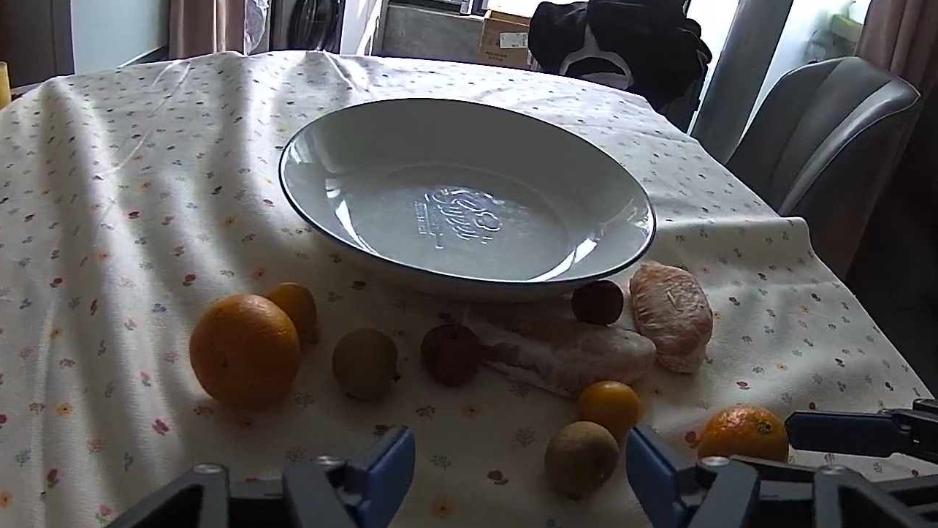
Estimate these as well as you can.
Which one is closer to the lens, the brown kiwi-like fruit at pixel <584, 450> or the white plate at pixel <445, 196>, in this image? The closer one is the brown kiwi-like fruit.
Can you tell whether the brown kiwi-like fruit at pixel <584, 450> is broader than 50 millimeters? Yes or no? no
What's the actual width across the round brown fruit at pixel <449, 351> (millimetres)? Close to 25 millimeters.
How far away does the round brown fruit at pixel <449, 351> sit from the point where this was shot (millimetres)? Maybe 218 millimeters.
